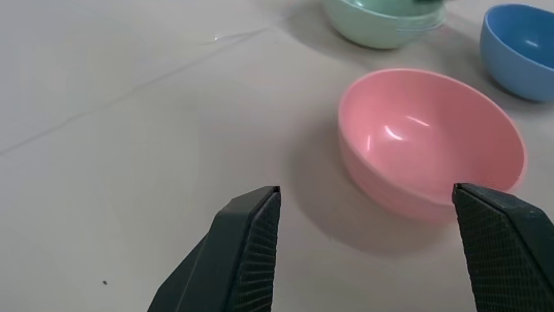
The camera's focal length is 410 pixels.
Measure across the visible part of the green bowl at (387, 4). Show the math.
Physical size: about 12.0 cm
Edge pixels: (322, 4), (441, 4)
Size in pixels = 441 - 322 = 119 px
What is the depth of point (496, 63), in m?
0.39
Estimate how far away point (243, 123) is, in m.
0.32
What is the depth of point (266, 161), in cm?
29.9
